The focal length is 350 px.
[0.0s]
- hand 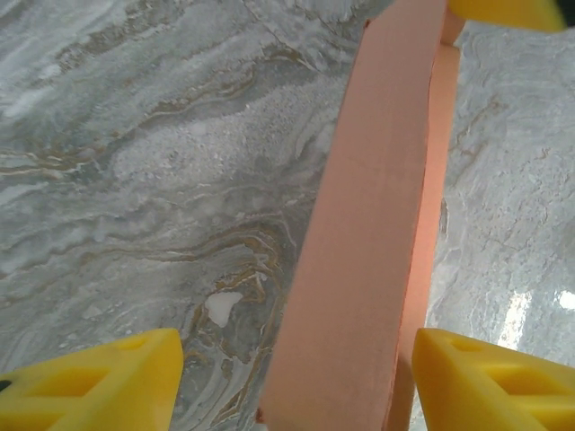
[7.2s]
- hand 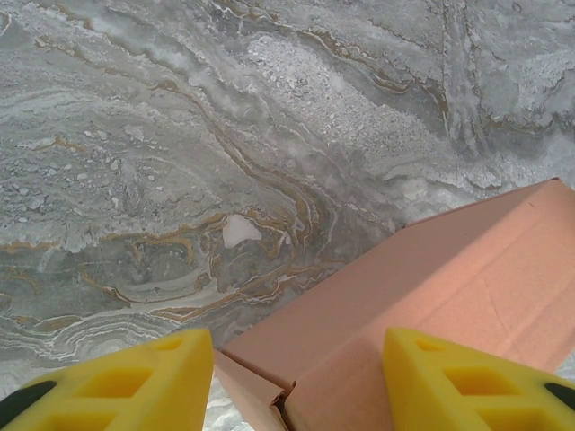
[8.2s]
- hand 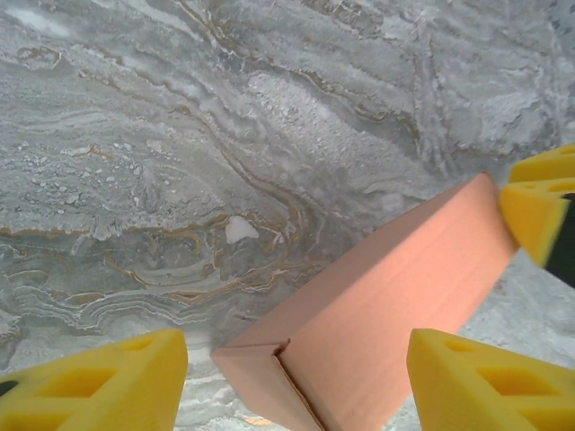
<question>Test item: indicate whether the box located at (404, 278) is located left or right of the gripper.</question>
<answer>Right</answer>
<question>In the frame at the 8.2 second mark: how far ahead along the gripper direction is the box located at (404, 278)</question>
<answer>About 4.9cm</answer>
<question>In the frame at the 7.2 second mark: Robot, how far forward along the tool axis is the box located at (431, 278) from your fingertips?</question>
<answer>About 2.6cm</answer>
